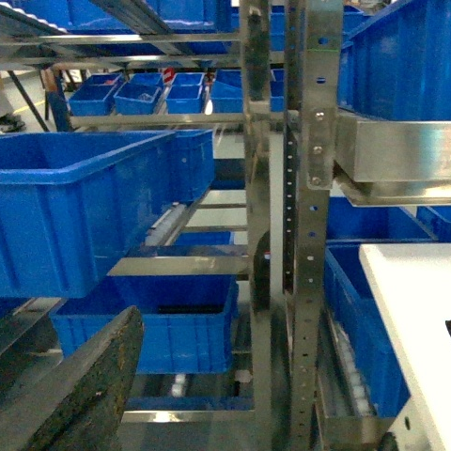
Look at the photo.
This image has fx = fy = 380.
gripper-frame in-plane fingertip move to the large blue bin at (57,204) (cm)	left by 25.7 and down by 12.4
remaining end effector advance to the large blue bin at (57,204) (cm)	32.7
